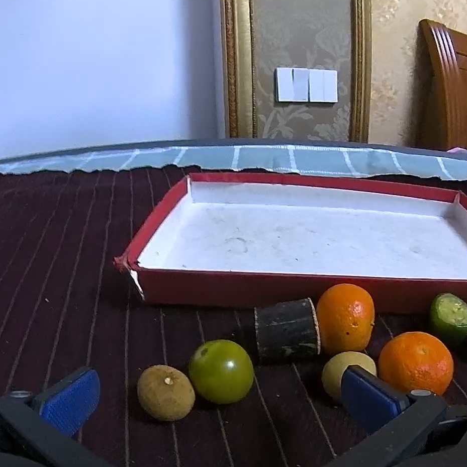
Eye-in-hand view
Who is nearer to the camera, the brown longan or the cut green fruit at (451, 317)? brown longan
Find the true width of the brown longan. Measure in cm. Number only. 3.0
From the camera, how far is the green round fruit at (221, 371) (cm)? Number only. 17.9
